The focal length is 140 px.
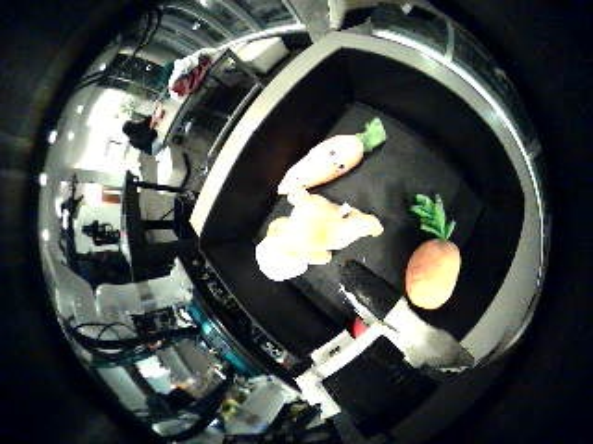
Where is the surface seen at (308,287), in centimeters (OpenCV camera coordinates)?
(2.9, 13.9, 26.4)

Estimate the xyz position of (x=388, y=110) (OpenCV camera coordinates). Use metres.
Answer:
(0.178, -0.207, 0.187)

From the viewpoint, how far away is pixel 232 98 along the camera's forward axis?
133.7 cm

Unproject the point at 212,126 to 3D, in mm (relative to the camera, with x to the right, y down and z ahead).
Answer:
(-1067, -1202, 1436)

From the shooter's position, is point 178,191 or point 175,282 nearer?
point 175,282

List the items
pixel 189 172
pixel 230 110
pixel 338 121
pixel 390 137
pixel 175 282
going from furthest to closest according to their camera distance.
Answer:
pixel 189 172 > pixel 230 110 > pixel 175 282 > pixel 338 121 > pixel 390 137

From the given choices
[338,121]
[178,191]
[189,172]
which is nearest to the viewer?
[338,121]

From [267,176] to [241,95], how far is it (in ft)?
6.194

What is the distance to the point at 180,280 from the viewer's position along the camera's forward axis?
0.360m

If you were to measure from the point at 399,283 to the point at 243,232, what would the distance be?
1.031ft

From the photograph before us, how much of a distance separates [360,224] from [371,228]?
0.018 metres

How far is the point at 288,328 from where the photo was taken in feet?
0.567

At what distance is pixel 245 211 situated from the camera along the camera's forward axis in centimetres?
24.1

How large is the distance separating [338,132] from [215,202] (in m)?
0.256

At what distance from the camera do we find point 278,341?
0.146 m

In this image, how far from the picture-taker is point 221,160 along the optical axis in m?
0.380

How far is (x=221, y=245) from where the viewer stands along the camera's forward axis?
23.6cm

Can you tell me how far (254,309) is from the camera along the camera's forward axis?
0.170 meters

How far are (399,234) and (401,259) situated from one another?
4.6 cm

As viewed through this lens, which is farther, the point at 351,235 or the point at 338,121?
the point at 338,121

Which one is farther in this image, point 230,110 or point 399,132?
point 230,110

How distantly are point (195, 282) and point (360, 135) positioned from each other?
570 millimetres

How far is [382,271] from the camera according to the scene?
21.3 centimetres
